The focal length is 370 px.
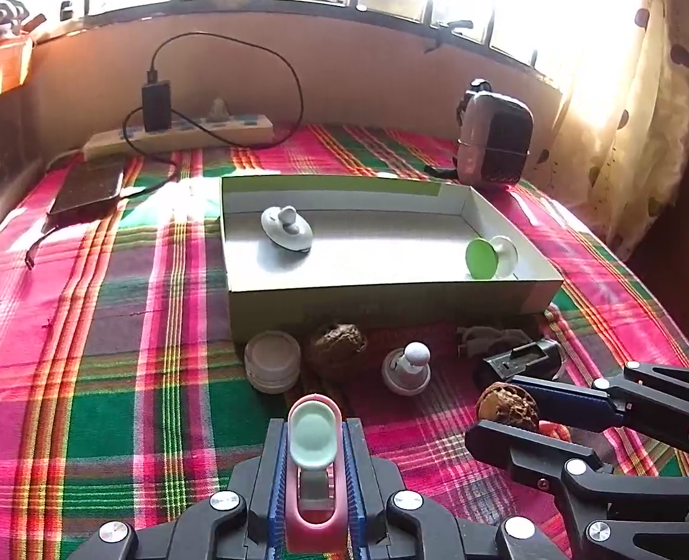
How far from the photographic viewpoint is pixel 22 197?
31.0 cm

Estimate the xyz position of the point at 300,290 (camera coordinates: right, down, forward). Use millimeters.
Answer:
(-21, 5, 178)

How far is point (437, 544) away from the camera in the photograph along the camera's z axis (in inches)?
2.27

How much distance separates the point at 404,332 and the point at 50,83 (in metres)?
0.61

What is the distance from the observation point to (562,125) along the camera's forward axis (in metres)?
0.71

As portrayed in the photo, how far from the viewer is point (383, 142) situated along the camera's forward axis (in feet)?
1.81

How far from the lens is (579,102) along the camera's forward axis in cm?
65.6

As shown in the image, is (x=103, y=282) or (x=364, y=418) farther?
(x=103, y=282)

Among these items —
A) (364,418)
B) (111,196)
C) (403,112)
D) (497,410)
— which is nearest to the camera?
(497,410)

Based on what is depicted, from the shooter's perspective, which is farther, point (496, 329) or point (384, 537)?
point (496, 329)

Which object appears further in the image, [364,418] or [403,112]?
[403,112]

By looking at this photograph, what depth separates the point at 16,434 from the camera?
0.379ft

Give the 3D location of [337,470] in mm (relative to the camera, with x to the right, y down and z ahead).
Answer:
(-1, 54, 94)

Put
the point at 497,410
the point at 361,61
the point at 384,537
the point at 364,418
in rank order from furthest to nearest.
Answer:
the point at 361,61
the point at 364,418
the point at 497,410
the point at 384,537

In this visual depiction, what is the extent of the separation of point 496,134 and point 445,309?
0.994ft

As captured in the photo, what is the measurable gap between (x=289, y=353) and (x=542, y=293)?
19.2 cm

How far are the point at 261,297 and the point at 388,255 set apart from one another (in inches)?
5.26

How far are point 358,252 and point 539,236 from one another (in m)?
0.25

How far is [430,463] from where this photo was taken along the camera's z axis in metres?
0.15

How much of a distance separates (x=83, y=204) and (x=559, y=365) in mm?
394

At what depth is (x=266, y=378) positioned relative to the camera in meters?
0.16

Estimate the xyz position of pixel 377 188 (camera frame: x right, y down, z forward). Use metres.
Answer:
(0.030, -0.082, 0.321)

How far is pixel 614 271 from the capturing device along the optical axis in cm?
38.0
